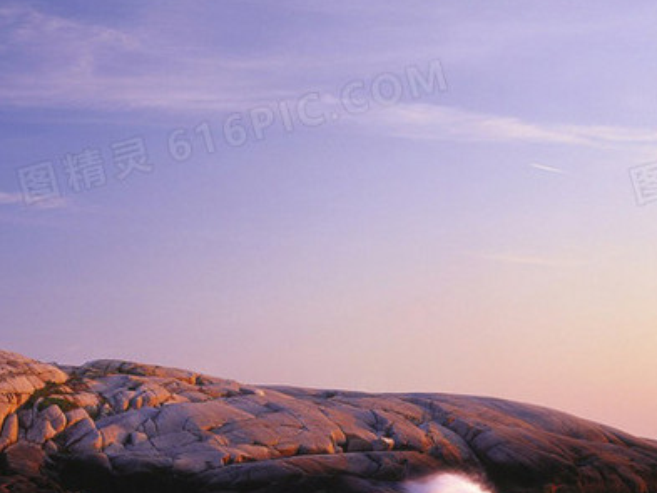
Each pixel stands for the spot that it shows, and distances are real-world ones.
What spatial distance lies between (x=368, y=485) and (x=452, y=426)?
8.42 m

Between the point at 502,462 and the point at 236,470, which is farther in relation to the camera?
the point at 502,462

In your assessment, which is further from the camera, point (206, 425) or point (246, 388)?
point (246, 388)

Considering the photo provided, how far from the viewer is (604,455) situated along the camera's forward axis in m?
47.8

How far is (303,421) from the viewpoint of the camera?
43.3 meters

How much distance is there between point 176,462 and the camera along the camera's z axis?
1498 inches

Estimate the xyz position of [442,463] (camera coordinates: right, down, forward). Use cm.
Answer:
(402, 776, 4360)

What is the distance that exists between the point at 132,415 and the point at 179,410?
1.68 meters

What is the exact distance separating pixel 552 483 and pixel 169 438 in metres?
14.4

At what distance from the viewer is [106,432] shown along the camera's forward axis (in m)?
40.6

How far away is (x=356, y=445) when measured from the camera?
43.0 meters

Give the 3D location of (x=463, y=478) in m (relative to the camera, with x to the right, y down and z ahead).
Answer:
(4.81, 8.33, 43.81)

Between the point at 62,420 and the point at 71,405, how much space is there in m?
1.41

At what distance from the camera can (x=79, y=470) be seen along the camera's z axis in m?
38.5

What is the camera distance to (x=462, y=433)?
1841 inches

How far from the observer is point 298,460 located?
39.5m

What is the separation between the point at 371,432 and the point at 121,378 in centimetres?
1068

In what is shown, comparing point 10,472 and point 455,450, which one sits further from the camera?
point 455,450

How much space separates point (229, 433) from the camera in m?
41.1

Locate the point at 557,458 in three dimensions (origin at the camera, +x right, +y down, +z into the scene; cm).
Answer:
(857, 798, 4617)

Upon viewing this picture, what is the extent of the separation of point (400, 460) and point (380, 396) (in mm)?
8621
